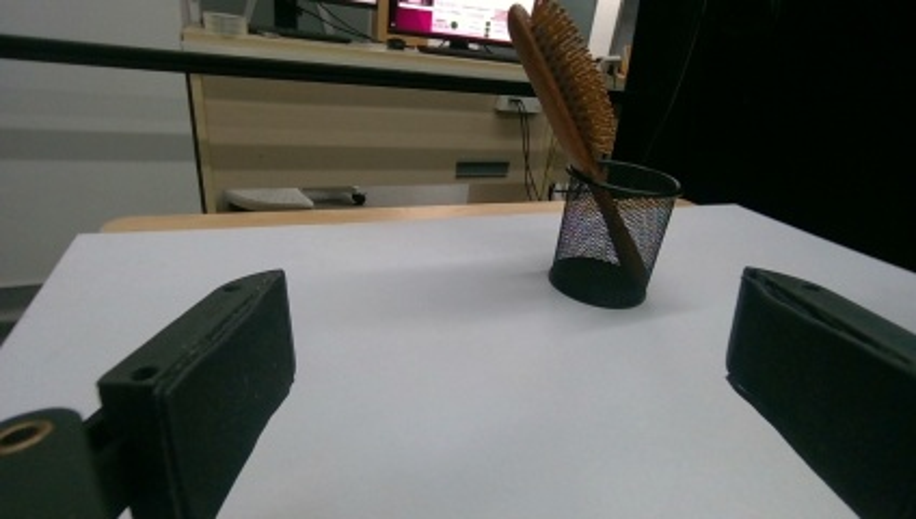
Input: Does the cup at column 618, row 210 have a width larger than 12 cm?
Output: Nope
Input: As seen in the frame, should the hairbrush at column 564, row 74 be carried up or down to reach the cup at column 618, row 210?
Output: Down
